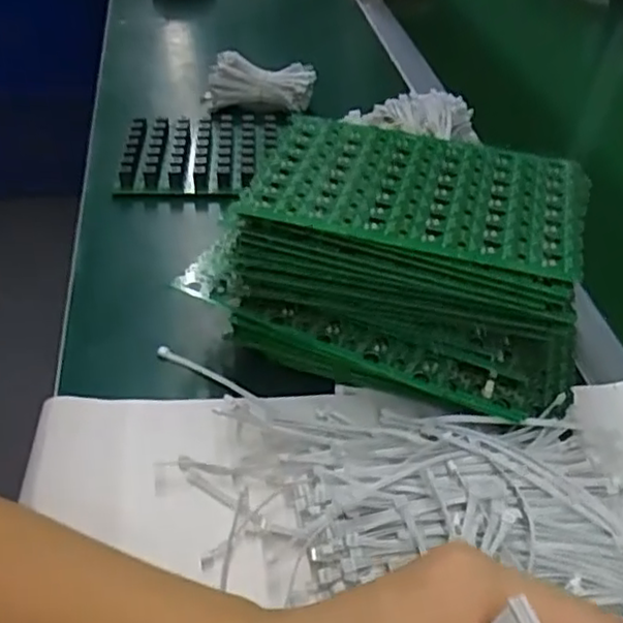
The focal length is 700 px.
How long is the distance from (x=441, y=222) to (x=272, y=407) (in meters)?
0.158

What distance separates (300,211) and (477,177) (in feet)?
0.376

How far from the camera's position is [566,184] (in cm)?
42.5

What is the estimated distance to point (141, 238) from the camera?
581 millimetres

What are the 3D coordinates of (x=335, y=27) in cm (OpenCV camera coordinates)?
(3.4, -42.1, 103.3)

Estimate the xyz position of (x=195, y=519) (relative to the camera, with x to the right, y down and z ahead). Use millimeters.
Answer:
(-66, 117, 395)

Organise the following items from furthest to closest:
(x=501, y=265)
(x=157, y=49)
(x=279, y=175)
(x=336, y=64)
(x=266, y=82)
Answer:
(x=336, y=64), (x=157, y=49), (x=266, y=82), (x=279, y=175), (x=501, y=265)

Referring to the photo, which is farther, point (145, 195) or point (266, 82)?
point (266, 82)

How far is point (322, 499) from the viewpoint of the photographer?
14.21 inches

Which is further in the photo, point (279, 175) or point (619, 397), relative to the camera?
point (619, 397)

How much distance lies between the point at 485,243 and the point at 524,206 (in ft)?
0.151

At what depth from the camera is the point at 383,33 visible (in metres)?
1.070

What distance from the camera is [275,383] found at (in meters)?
0.453

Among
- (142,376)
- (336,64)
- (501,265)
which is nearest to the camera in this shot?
(501,265)

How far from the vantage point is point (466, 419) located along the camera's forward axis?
0.408m

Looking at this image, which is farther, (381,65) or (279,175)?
(381,65)

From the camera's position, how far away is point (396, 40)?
3.620 feet

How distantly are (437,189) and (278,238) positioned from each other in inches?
3.88

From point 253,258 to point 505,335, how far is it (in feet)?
0.496

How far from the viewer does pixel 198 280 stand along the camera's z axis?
0.450 meters

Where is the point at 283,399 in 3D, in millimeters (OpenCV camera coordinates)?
(-18, 56, 448)

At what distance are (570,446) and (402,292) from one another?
0.428ft

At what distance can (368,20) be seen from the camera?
1019mm
